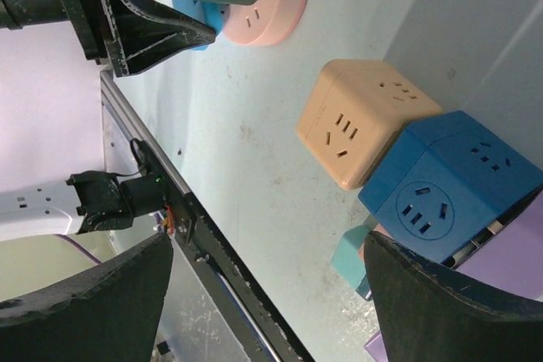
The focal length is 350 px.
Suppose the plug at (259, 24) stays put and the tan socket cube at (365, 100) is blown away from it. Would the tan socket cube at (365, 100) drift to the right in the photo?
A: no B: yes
B
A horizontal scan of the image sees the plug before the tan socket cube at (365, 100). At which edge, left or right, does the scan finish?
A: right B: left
A
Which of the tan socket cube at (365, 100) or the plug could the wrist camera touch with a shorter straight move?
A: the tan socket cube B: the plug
A
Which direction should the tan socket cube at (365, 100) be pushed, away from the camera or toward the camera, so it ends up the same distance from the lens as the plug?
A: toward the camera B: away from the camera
B
